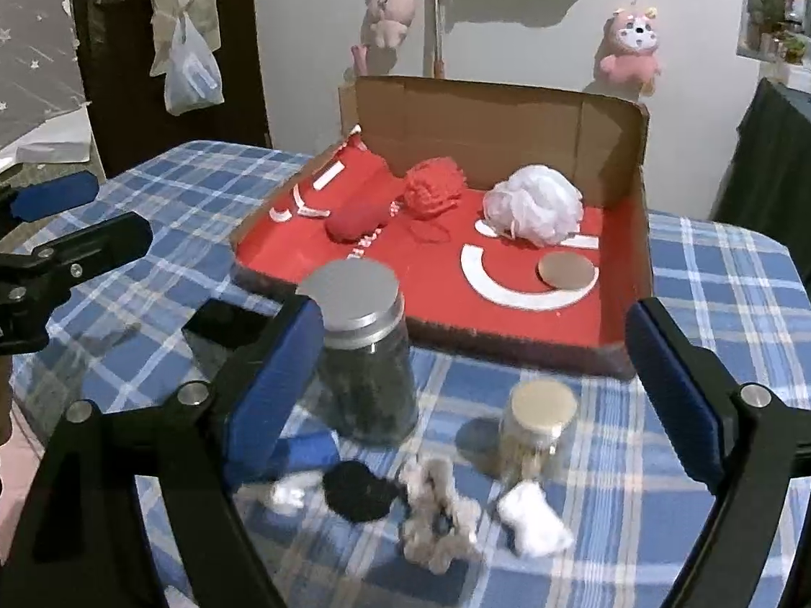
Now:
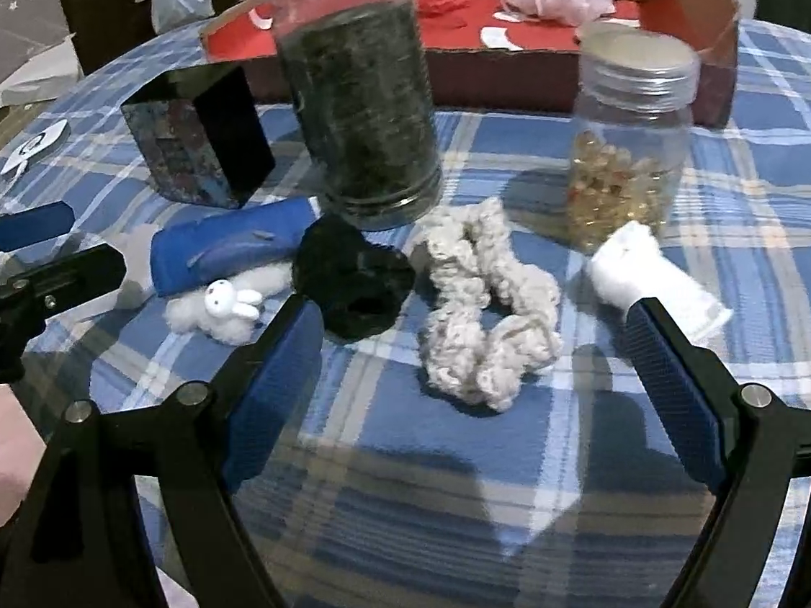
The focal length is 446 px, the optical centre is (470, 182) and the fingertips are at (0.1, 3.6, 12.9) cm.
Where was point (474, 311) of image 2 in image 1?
[430, 522]
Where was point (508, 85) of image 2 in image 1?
[471, 345]
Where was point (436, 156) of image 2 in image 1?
[415, 402]
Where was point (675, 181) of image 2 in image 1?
[573, 438]
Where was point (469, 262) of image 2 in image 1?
[429, 497]
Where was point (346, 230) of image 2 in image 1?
[359, 469]
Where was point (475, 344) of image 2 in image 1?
[429, 545]
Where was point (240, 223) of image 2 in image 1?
[287, 449]
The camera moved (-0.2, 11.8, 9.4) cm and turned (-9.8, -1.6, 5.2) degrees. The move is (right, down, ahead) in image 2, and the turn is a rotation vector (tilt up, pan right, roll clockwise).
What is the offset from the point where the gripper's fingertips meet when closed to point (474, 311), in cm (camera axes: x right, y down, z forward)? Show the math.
In image 1: (430, 522)
Lens distortion: too large to triangulate
Depth ≈ 13.5 cm
Right of the camera = (x − centre x) × depth / focal length = (474 − 470) × 13.5 / 446 = 0.1 cm
Down from the camera = (y − centre y) × depth / focal length = (311 − 182) × 13.5 / 446 = 3.9 cm
Offset = (right, down, depth) − fingertips = (0.1, 3.9, 13.5) − (0.1, 3.6, 12.9) = (0.0, 0.3, 0.6) cm
Between the fingers? yes
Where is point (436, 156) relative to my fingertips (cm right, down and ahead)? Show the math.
In image 1: (415, 402)
Lens distortion: too large to triangulate
Depth ≈ 19.4 cm
Right of the camera = (x − centre x) × depth / focal length = (436 − 470) × 19.4 / 446 = -1.5 cm
Down from the camera = (y − centre y) × depth / focal length = (156 − 182) × 19.4 / 446 = -1.1 cm
Offset = (right, down, depth) − fingertips = (-1.5, -1.1, 19.4) − (0.1, 3.6, 12.9) = (-1.6, -4.7, 6.5) cm
Between the fingers? no
